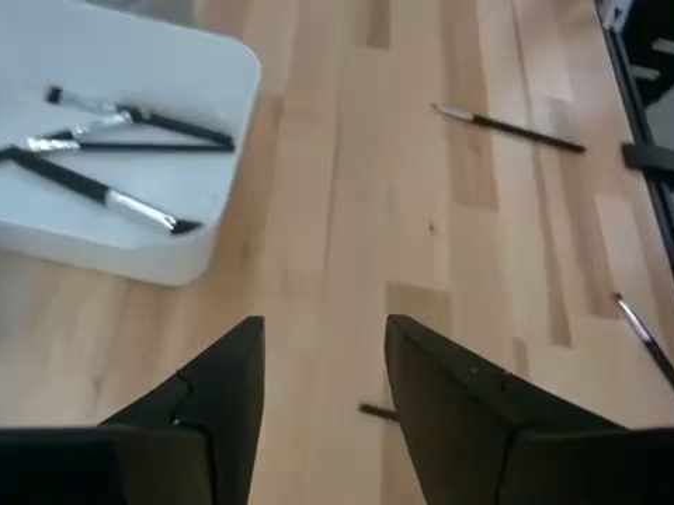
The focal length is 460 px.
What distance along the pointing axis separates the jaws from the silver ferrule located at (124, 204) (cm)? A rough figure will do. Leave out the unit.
18
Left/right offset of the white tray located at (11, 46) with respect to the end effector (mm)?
left by 194
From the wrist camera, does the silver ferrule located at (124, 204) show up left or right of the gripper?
left
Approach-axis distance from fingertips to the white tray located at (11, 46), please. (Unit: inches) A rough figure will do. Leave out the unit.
9
